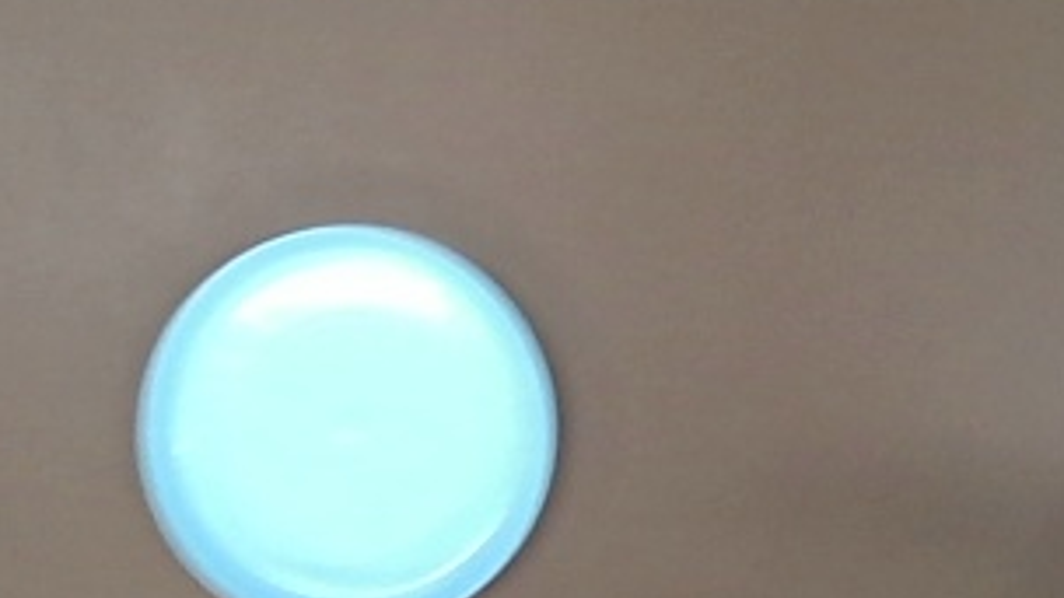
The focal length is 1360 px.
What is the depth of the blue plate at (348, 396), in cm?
61.8
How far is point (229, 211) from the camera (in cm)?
62.7
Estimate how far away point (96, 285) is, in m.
0.631
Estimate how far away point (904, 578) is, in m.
0.625
